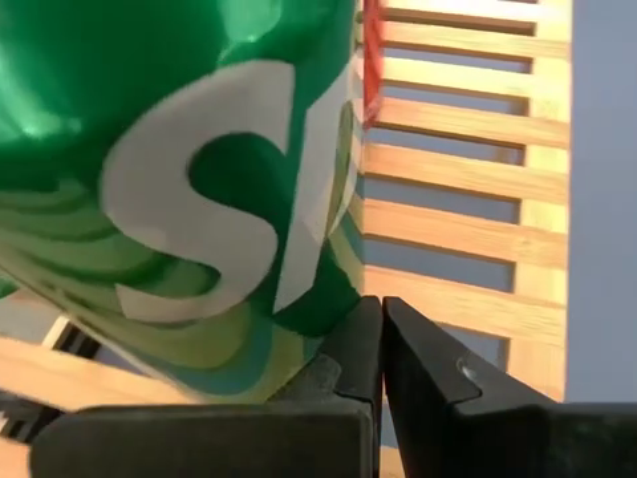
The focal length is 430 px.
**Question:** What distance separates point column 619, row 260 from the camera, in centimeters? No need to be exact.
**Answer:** 31 cm

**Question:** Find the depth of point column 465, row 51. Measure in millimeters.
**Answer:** 202 mm

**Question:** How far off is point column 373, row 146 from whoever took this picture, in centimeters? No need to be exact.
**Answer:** 17 cm

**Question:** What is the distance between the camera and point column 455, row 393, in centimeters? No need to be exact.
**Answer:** 6 cm

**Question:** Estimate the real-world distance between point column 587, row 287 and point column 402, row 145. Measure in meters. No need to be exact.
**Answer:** 0.22 m

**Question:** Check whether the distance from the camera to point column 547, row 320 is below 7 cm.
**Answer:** no

